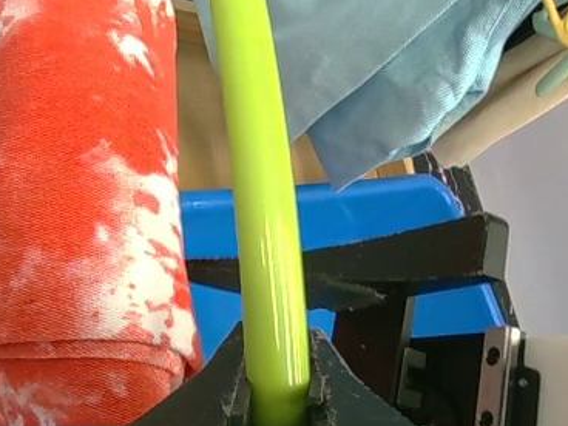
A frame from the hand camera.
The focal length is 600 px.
From the look of it, the spot at <209, 88> is 69.1 centimetres from the camera.
From the look of it, the spot at <110, 148> is 19.9 centimetres from the camera.
In this photo, of the spot at <67, 67> and the spot at <429, 87>, the more distant one is the spot at <429, 87>.
The photo places the spot at <394, 320> at a depth of 22.5 centimetres.
Depth comparison of the spot at <414, 39> and the spot at <65, 246>: the farther is the spot at <414, 39>.
The distance of the spot at <394, 320> from the spot at <110, 148> is about 11.9 centimetres.
